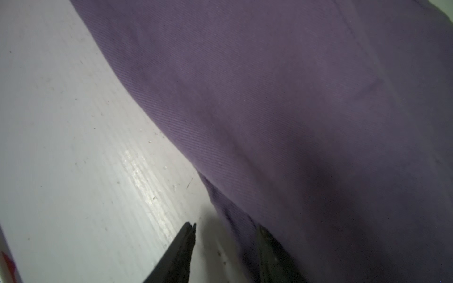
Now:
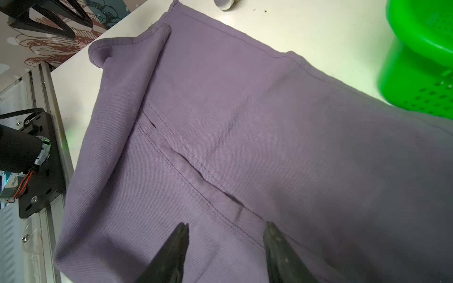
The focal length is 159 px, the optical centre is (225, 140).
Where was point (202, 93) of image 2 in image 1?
out of view
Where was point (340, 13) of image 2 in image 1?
out of view
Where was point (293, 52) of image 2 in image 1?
out of view
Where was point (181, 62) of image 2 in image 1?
out of view
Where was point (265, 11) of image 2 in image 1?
out of view
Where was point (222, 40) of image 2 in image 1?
out of view
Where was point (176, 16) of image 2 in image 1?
out of view
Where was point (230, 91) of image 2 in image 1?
out of view
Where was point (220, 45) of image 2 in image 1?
out of view
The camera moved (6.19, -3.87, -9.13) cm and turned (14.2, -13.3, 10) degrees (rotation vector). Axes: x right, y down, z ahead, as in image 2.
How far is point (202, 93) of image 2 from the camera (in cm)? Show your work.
In image 1: out of view, so can't triangulate
Depth ≈ 26.5 cm
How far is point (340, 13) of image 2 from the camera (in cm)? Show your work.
In image 1: out of view, so can't triangulate
Depth ≈ 26.8 cm
